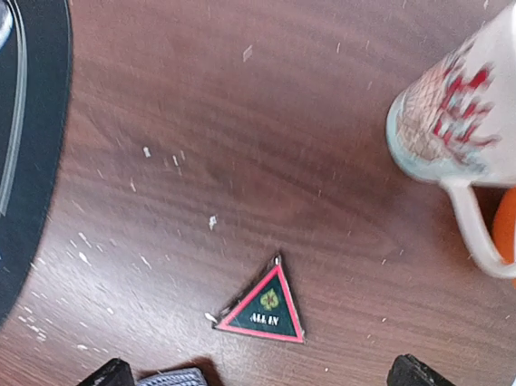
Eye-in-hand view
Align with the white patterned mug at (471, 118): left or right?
Right

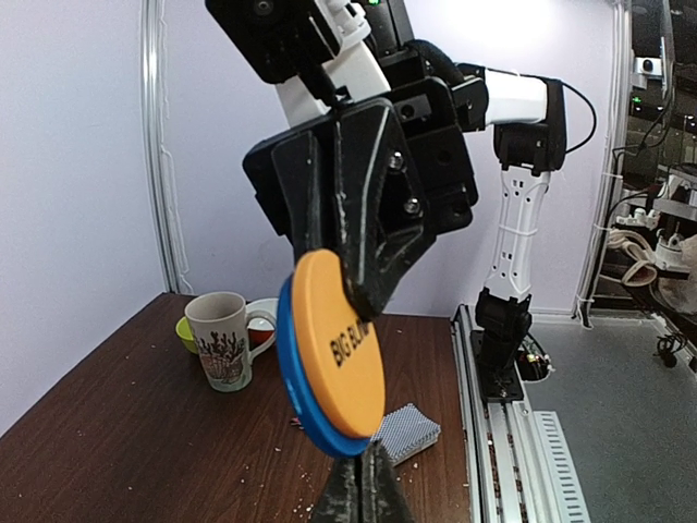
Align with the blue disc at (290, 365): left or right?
Left

